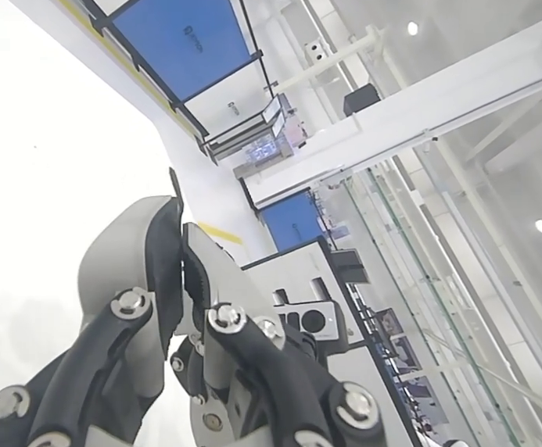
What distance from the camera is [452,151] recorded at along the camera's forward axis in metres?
4.829

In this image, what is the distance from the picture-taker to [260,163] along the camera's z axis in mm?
4109

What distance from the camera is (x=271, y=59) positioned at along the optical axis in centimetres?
456.1

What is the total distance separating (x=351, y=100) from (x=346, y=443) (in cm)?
421.1

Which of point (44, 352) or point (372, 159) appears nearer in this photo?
point (44, 352)

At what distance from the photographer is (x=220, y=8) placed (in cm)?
207.0

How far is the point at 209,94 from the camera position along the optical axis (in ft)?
9.164

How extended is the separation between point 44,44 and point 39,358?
1.270 feet

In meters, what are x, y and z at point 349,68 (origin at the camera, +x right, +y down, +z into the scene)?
(0.891, -1.948, 4.693)

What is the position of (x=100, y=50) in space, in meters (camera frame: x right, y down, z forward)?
(-1.024, -1.058, 1.869)

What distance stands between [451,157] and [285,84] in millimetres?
2086

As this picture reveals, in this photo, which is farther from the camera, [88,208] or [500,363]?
[500,363]

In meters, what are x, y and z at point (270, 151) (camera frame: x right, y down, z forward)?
(-0.051, -0.808, 4.015)

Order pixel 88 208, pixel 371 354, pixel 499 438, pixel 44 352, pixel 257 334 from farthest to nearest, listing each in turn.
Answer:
pixel 499 438 > pixel 371 354 > pixel 88 208 > pixel 44 352 > pixel 257 334

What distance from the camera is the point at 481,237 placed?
16.290 ft

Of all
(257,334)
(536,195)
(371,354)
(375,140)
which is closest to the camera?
(257,334)

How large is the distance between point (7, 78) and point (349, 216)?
16.563 ft

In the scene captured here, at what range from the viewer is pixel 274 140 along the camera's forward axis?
3910mm

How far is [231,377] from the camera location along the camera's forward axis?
8.7cm

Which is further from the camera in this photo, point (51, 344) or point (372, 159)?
point (372, 159)

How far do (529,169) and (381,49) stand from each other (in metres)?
1.959

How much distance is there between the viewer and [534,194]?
435.2cm

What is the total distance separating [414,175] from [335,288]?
4365 mm
